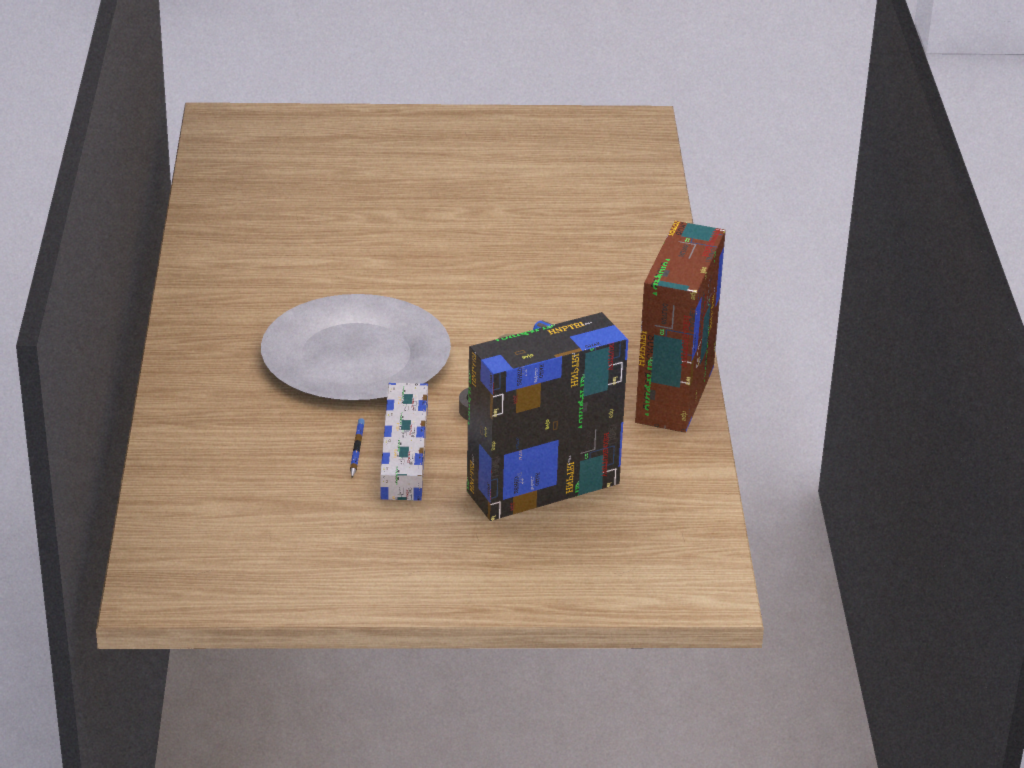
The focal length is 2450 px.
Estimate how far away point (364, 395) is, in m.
2.924
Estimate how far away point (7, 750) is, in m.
3.454
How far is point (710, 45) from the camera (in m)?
5.296
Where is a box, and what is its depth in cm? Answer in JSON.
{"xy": [404, 442], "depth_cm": 281.0}
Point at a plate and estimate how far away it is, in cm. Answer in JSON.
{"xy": [354, 346], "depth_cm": 302.7}
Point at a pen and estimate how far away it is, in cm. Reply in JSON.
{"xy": [357, 446], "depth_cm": 285.0}
